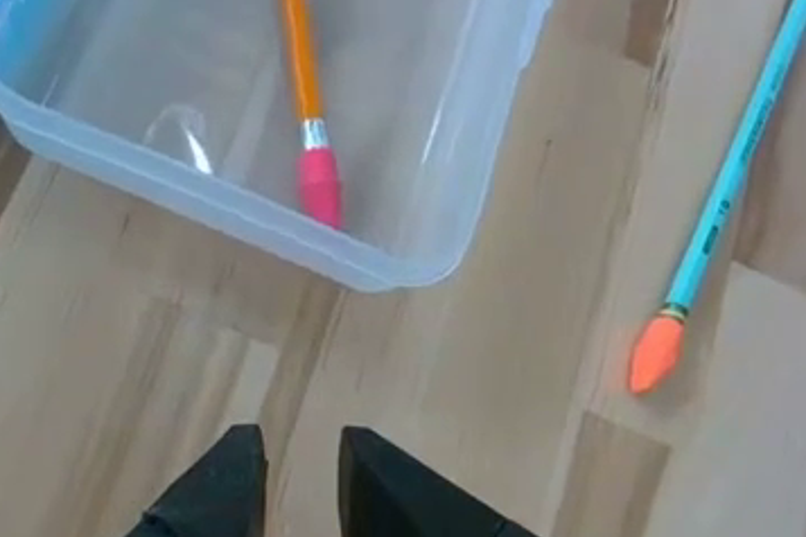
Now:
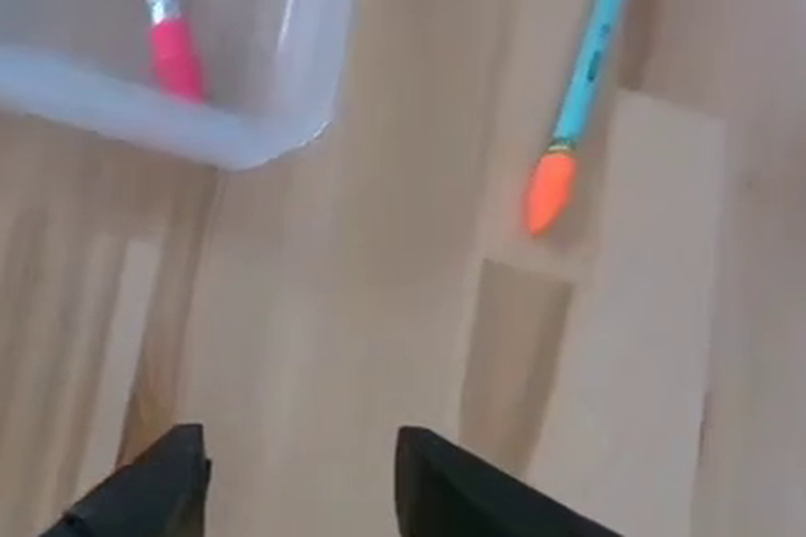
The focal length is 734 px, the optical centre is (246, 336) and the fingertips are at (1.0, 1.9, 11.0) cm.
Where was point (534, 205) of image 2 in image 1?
[639, 365]
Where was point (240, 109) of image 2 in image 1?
[372, 239]
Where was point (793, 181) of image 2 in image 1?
out of view
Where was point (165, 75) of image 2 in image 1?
[310, 198]
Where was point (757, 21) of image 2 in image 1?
out of view
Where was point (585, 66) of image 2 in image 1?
[702, 239]
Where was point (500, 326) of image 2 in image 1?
[594, 476]
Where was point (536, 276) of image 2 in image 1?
[634, 434]
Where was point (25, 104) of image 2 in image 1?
[174, 204]
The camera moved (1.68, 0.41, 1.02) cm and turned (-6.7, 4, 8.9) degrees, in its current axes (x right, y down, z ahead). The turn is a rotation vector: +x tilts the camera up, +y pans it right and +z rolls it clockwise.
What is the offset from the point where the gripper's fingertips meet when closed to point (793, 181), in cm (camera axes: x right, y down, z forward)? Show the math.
Same point in image 1: out of view, so can't triangulate
Estimated depth ≈ 25.5 cm
Right of the camera ≈ 19.3 cm
Down from the camera ≈ -5.5 cm
Offset = (right, down, depth) − fingertips = (19.3, -5.5, 25.5) − (1.0, 1.9, 11.0) = (18.3, -7.4, 14.5) cm
If I closed now, would that point be between the fingertips? no
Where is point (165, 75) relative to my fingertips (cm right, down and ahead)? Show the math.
Same point in image 1: (310, 198)
Lens distortion: small
With the camera's turn undone = (310, 198) rotated by (6.7, -4, -8.9) degrees = (230, 103)
Shift in x = 230 − 165 = 65 px
Pixels from centre = 230 − 246 = -16 px
Depth = (focal length × move right − pixels from centre × move ahead) ÷ shift = (734 × 1.68 − (-16) × 1.02) ÷ 65 = (1233.12 − (-16.32)) ÷ 65 = 1249.44 ÷ 65 = 19.2 cm
Right of the camera = (x − centre x) × depth ÷ focal length = (165 − 246) × 19.2 ÷ 734 = -2.1 cm
Down from the camera = (y − centre y) × depth ÷ focal length = (75 − 336) × 19.2 ÷ 734 = -6.8 cm
Offset = (right, down, depth) − fingertips = (-2.1, -6.8, 19.2) − (1.0, 1.9, 11.0) = (-3.1, -8.7, 8.2) cm
If I closed now, would that point be between the fingertips? no
